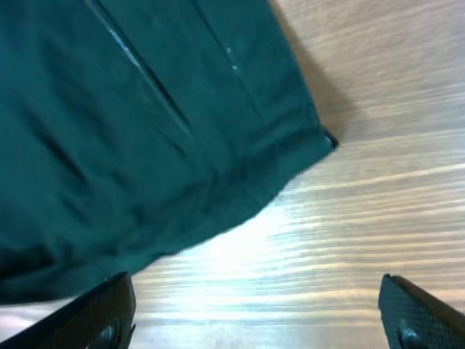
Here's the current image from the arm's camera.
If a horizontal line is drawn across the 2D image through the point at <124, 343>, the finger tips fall above it.
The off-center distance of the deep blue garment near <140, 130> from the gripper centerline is 94 mm to the left.
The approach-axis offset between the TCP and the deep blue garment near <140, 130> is 157 mm.
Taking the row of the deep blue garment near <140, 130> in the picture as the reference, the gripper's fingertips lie below it.
